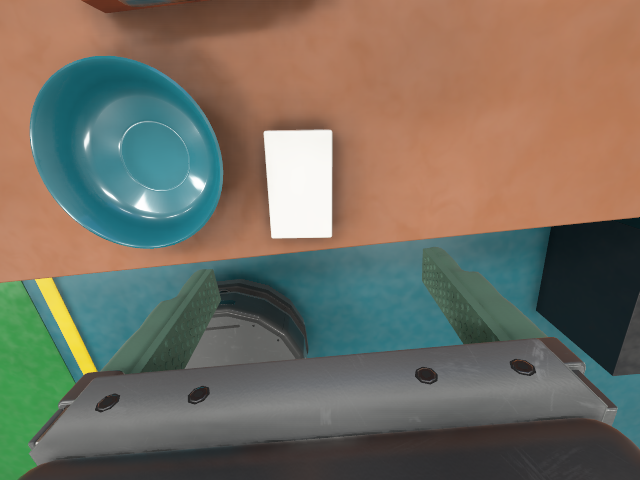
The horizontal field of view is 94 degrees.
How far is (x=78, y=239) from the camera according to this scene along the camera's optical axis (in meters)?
0.319

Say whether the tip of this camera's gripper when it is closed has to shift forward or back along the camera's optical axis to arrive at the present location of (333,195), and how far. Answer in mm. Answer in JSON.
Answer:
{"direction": "forward", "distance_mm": 143}

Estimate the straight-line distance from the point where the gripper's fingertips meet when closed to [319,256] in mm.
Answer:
1024

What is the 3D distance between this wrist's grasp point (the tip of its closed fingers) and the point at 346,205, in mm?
159

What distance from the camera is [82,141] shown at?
0.266 meters

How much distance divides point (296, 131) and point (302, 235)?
0.096 metres

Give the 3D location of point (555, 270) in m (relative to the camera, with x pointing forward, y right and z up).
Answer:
(1.151, 0.899, -0.116)

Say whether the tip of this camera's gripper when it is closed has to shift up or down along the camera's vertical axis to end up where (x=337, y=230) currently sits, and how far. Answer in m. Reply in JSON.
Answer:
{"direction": "up", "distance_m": 0.029}

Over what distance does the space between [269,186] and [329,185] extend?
5.5 centimetres

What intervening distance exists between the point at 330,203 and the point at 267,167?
6.6cm

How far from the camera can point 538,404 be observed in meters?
0.057

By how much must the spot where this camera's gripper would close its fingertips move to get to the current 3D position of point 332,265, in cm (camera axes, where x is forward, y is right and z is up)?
(103.7, 5.0, -8.3)

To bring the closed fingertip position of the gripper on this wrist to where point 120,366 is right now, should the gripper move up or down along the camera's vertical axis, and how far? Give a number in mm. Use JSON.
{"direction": "down", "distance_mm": 22}

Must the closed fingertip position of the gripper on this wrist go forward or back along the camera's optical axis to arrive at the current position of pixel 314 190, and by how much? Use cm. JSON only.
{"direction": "forward", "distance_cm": 11.6}

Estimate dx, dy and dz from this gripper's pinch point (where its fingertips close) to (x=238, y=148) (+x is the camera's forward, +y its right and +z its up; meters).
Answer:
(0.125, -0.077, 0.106)

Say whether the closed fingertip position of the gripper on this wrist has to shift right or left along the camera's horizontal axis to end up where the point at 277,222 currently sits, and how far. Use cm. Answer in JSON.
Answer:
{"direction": "left", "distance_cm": 4.0}

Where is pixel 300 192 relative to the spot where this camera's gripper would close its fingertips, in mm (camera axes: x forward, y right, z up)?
(117, -17, 63)

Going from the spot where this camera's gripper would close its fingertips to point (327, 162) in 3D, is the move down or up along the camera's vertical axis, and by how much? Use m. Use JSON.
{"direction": "up", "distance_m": 0.088}

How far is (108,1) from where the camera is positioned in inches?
8.92

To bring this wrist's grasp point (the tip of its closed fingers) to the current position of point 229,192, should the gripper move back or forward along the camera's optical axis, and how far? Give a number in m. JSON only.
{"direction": "forward", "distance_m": 0.140}
